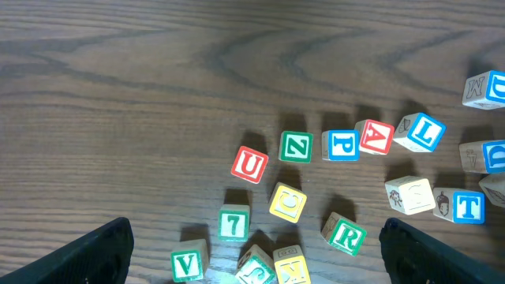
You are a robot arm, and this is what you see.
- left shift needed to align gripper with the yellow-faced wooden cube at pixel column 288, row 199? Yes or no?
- no
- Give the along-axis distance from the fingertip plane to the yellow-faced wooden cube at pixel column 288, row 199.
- about 132 mm
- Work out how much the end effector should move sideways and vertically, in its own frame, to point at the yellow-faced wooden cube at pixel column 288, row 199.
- right 34 mm; down 91 mm
